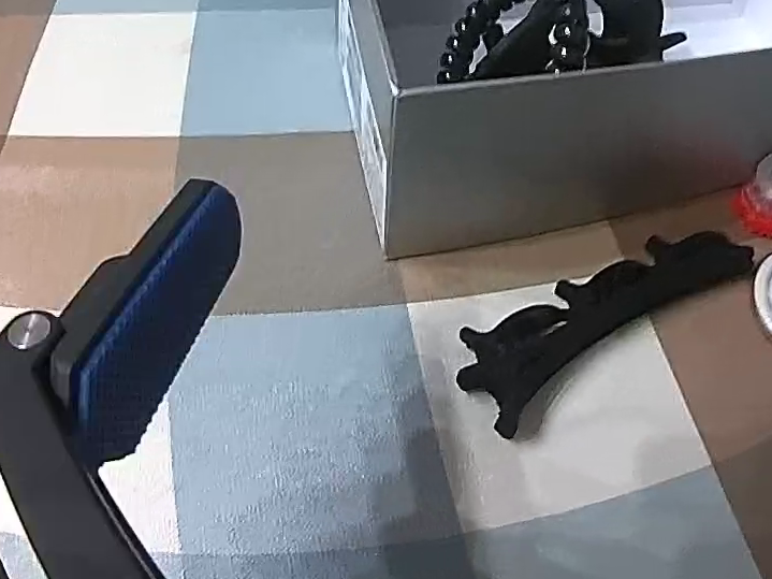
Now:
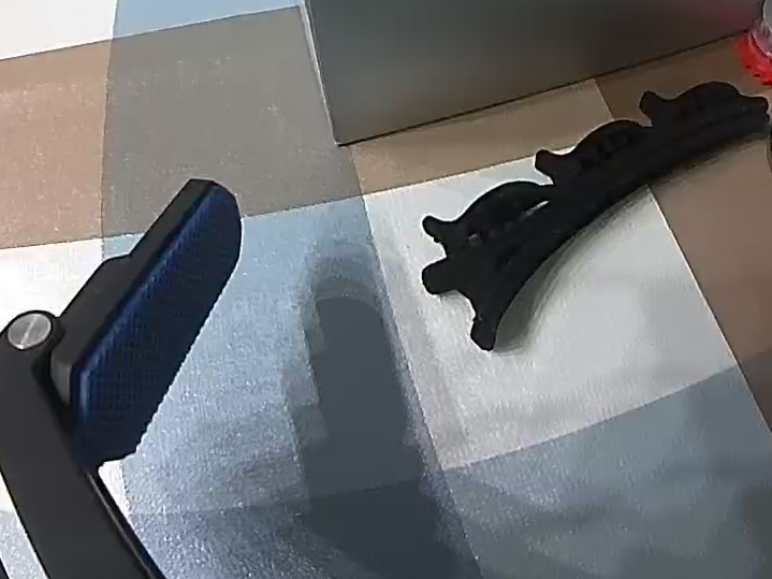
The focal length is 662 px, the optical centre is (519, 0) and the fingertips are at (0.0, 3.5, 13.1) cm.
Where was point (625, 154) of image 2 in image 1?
[631, 287]
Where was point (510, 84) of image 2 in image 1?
[537, 220]
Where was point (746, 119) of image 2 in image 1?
[734, 264]
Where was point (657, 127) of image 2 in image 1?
[659, 266]
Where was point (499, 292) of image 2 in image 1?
[520, 392]
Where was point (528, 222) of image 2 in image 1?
[547, 338]
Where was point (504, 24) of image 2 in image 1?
[538, 174]
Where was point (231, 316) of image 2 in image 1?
[286, 393]
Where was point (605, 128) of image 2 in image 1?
[615, 265]
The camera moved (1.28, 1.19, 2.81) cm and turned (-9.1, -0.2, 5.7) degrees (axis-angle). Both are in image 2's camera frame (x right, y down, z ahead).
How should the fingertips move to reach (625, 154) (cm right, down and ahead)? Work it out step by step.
Match in image 1: (631, 287)
Lens distortion: too large to triangulate
Estimated depth ≈ 14.4 cm
Right of the camera = (x - centre x) × depth / focal length = (625 - 519) × 14.4 / 662 = 2.3 cm
Down from the camera = (y - centre y) × depth / focal length = (154 - 0) × 14.4 / 662 = 3.3 cm
From the fingertips = (right, down, depth) - fingertips = (2.3, 3.3, 14.4) - (0.0, 3.5, 13.1) = (2.3, -0.2, 1.3) cm
Between the fingers? maybe
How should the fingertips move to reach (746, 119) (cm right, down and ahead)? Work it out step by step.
Match in image 1: (734, 264)
Lens distortion: too large to triangulate
Estimated depth ≈ 15.5 cm
Right of the camera ≈ 5.6 cm
Down from the camera ≈ 2.9 cm
From the fingertips = (right, down, depth) - fingertips = (5.6, 2.9, 15.5) - (0.0, 3.5, 13.1) = (5.6, -0.6, 2.4) cm
Between the fingers? no
